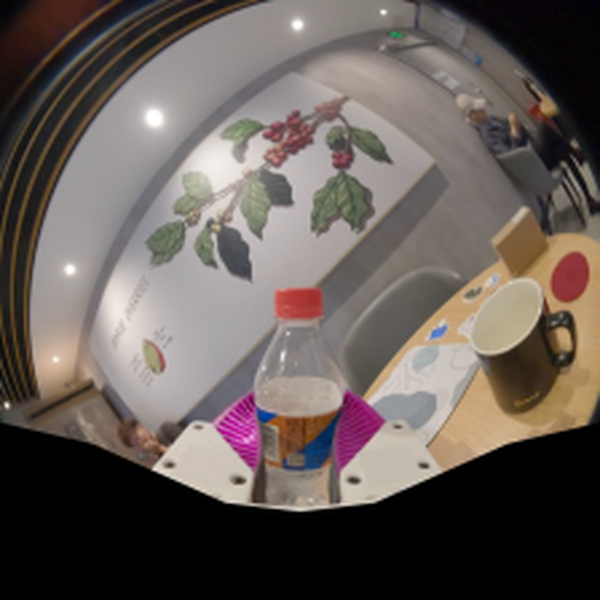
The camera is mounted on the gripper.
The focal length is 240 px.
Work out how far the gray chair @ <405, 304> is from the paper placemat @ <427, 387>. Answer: 79.6 centimetres
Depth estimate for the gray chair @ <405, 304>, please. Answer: 103.1 centimetres
